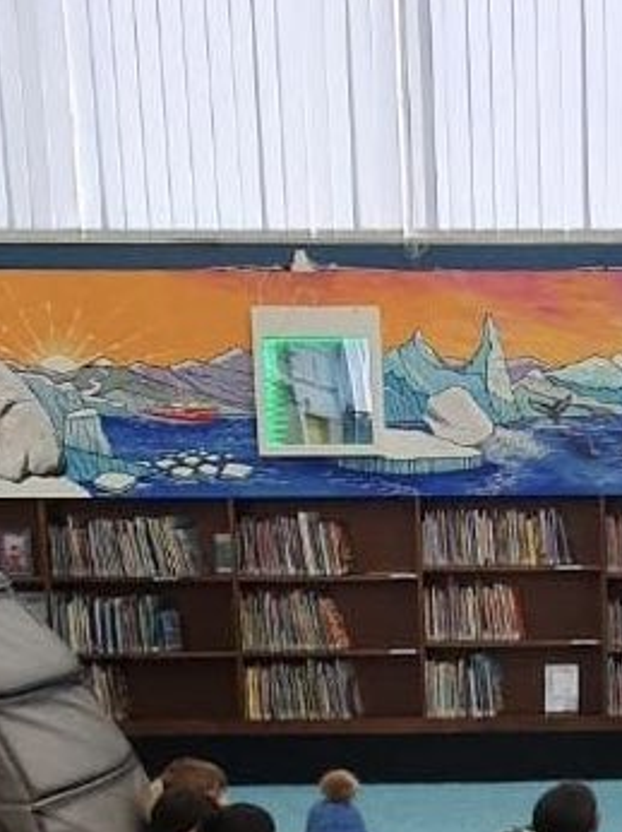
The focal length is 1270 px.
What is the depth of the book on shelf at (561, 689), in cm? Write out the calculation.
Edges: (561, 663), (561, 715)
True size ≈ 27.4 cm
Size in the image = 715 - 663 = 52 px
Distance from the camera = focal length * true size / size in the image = 1270 * 27.4 / 52 = 669.2 cm
